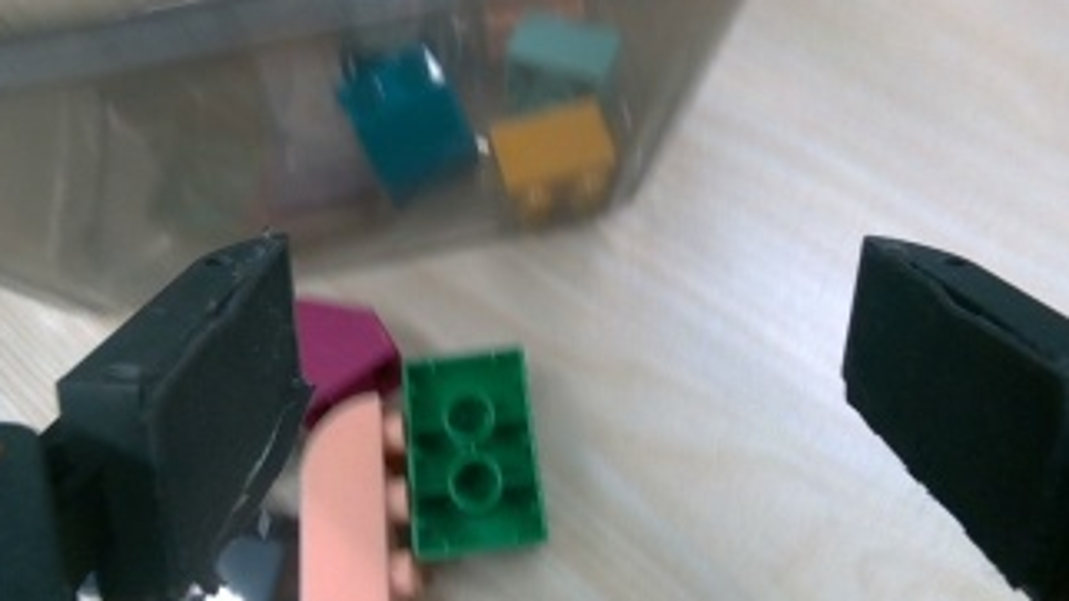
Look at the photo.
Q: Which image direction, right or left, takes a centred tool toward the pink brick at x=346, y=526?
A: left
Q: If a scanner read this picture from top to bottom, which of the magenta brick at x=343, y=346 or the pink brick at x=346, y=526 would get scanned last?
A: the pink brick
